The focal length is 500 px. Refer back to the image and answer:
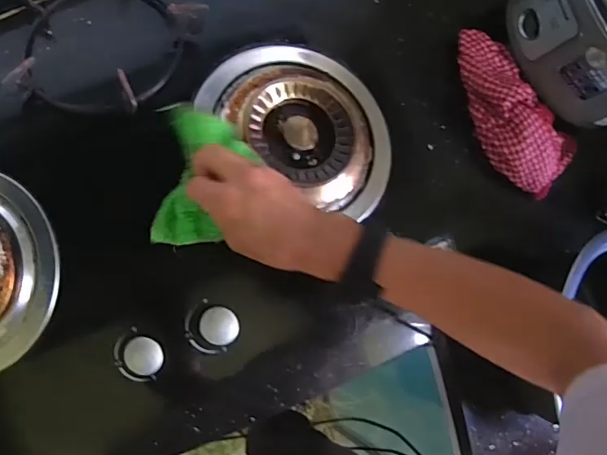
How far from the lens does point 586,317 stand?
321 millimetres

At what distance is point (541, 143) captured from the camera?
2.006 ft

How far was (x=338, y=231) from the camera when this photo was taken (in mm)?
405

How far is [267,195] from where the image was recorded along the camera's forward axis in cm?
40.7

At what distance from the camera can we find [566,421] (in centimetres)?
28.3

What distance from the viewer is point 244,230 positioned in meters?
0.41

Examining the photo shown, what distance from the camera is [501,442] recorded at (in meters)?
0.62

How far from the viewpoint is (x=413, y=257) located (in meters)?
0.39

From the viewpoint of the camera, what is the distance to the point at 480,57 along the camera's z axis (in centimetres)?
63.3
